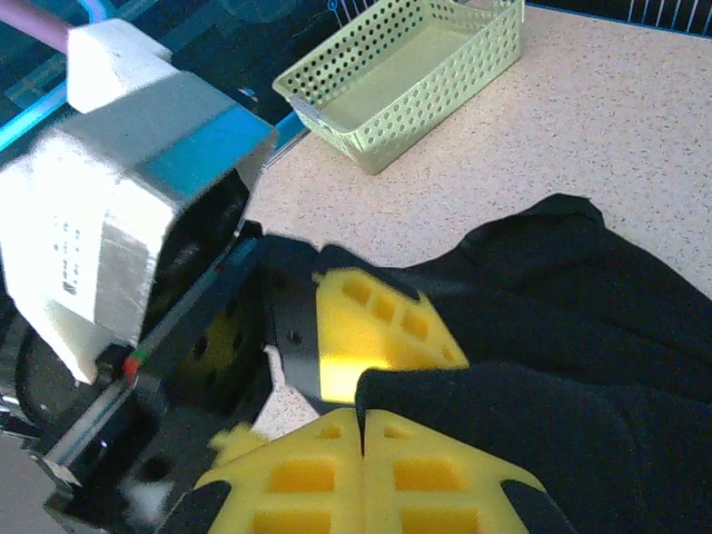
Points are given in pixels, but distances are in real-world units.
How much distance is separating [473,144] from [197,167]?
50.7 cm

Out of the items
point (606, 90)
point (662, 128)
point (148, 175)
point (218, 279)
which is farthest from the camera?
point (606, 90)

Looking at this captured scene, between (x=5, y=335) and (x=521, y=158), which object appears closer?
(x=5, y=335)

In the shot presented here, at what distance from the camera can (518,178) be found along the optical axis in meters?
0.482

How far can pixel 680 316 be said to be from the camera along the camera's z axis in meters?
0.338

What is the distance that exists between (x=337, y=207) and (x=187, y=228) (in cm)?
46.3

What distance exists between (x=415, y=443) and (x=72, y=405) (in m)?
0.087

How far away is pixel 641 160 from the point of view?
0.441 m

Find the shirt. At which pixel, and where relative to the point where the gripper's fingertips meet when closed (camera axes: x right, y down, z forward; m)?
(579, 334), offset (0.180, 0.017, 0.262)

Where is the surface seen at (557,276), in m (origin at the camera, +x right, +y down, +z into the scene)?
(0.178, 0.004, 0.385)

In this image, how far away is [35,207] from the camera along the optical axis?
8.2 cm

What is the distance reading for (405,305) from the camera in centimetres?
14.8

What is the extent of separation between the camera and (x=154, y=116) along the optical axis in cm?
7.8

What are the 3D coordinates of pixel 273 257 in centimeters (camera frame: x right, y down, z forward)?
(-2.8, -0.5, 14.4)

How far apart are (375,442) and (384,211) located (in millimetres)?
461

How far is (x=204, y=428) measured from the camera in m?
0.108

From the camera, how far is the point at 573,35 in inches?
22.73

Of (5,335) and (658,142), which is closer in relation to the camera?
(5,335)
